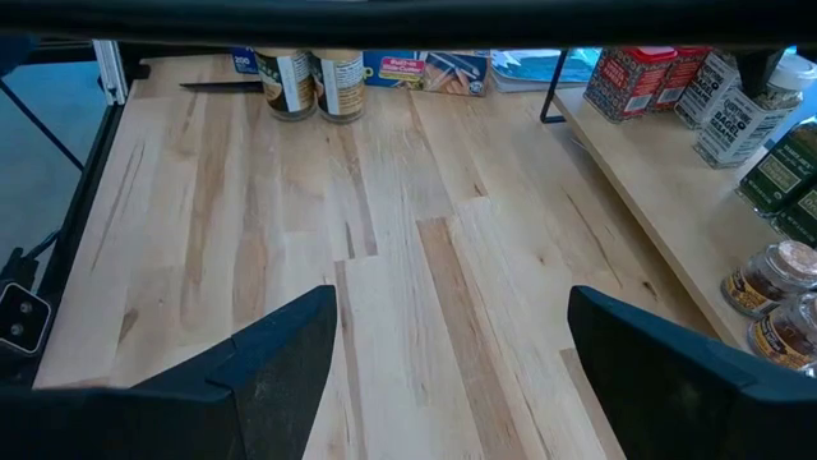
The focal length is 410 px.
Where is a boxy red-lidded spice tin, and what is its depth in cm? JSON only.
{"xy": [631, 68], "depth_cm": 43.2}
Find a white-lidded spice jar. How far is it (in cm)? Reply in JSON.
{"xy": [336, 63], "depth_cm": 44.8}
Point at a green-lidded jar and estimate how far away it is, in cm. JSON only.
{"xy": [781, 176], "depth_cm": 37.0}
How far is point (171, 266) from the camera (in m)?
0.376
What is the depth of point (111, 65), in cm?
50.9
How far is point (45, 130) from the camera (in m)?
0.476
